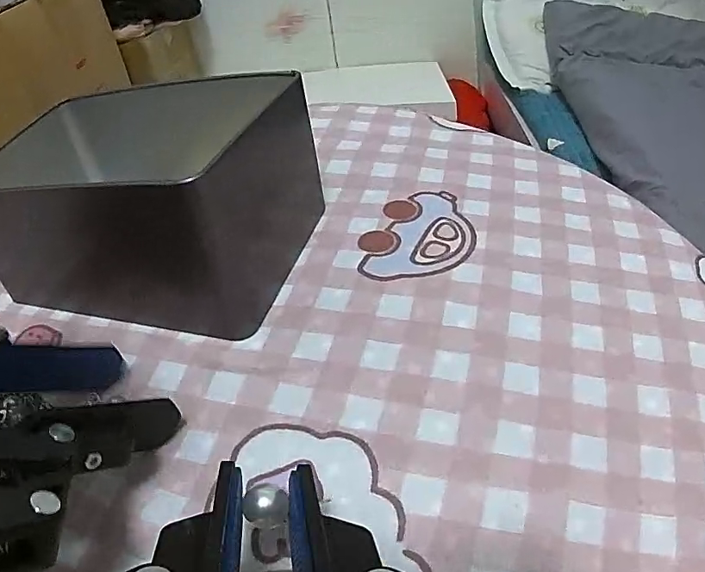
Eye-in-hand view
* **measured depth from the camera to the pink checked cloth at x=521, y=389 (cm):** 16
